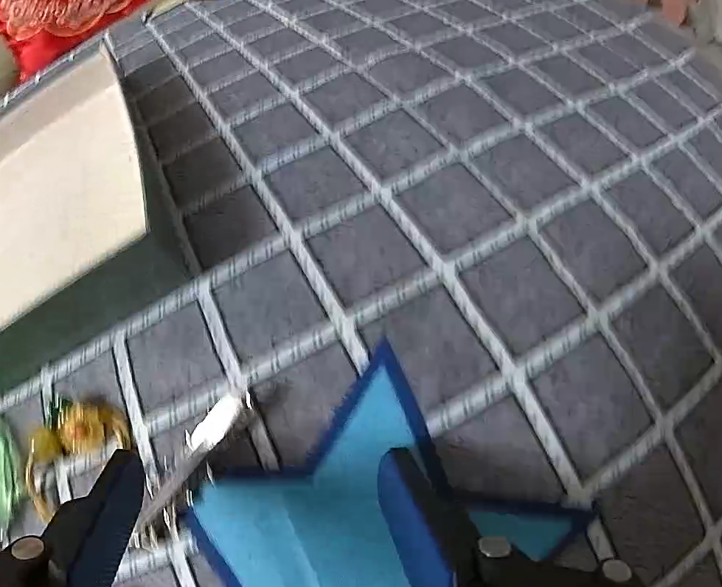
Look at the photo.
Prompt: From where the camera stands, is the surface at (327, 218) or the surface at (324, 521) closer?
Response: surface at (324, 521)

Prompt: What's the z-distance of the surface at (293, 512) from the camera? Report lengths in centimeters. Digits only.
Response: 12.1

Prompt: distance camera the surface at (220, 238)
Report lengths in centimeters. Digits only.
Response: 17.4

Prompt: What's the straight distance from the surface at (327, 218) over to the surface at (324, 521)? Report lengths in centimeters. Digits only.
Response: 10.8

Prompt: Checking: how far is the surface at (144, 64) from my camera right now? Report lengths in centimeters. Digits only.
Response: 27.1

Prompt: Can you tell how far the surface at (195, 442) is from the camera? Report lengths in centimeters. Digits only.
Response: 13.2

